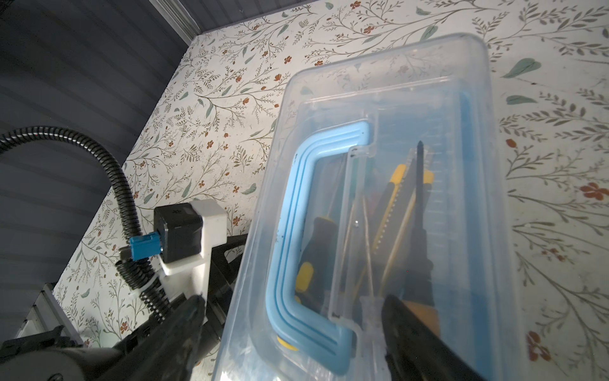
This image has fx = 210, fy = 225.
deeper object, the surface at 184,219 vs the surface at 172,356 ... the surface at 184,219
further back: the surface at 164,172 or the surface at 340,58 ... the surface at 164,172
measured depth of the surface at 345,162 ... 140 mm
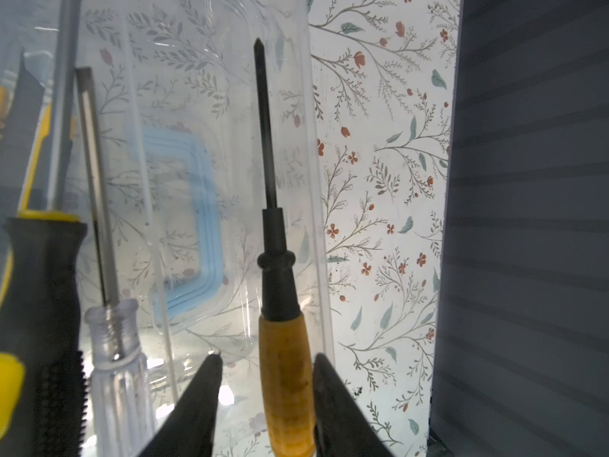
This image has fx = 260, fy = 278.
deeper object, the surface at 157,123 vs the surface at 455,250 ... the surface at 455,250
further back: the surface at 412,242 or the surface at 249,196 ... the surface at 412,242
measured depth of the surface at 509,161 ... 380 mm
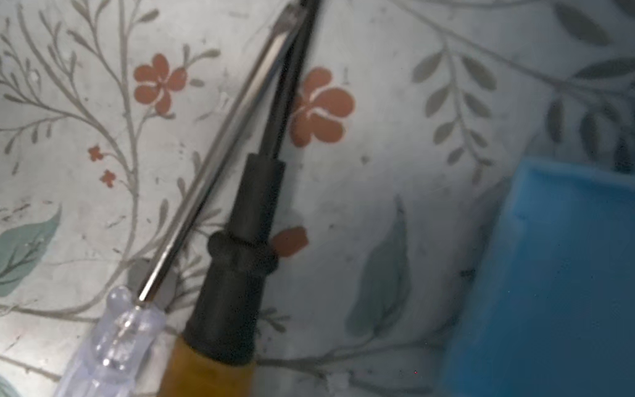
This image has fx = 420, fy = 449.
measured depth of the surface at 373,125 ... 100 mm
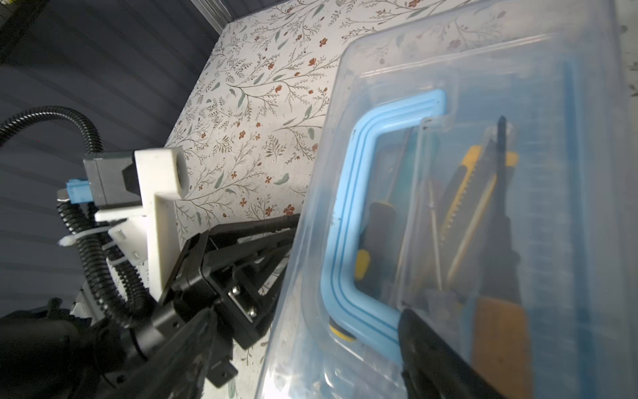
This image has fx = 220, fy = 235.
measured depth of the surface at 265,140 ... 384 mm
